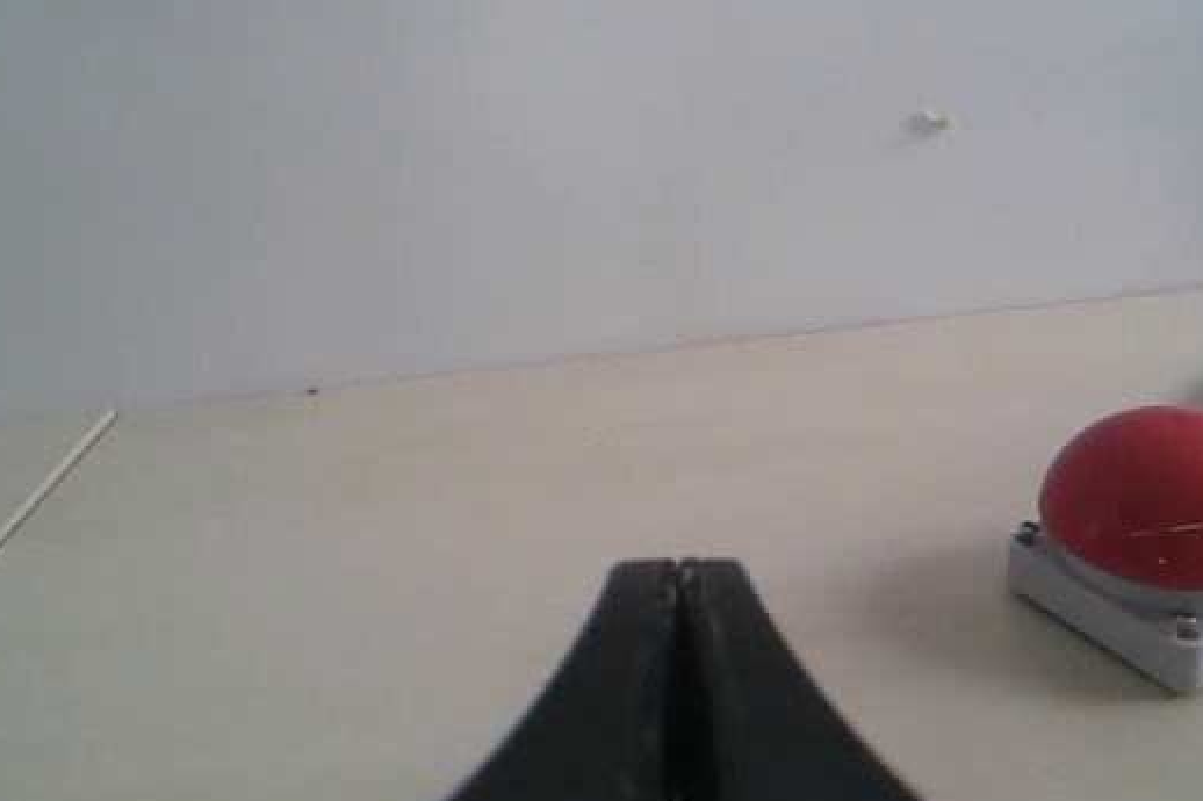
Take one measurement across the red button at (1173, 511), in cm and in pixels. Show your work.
Physical size ≈ 6.8 cm
Opposite edges: (1173, 407), (1173, 588)
Apparent size = 588 - 407 = 181 px
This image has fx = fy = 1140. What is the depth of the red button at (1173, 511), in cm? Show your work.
Depth = focal length × physical size / apparent size = 1140 × 6.8 / 181 = 42.8 cm
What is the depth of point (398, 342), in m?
0.704
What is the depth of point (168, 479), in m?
0.637
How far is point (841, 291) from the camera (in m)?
0.696
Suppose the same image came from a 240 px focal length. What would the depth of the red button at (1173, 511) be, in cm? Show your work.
Depth = focal length × physical size / apparent size = 240 × 6.8 / 181 = 9.0 cm
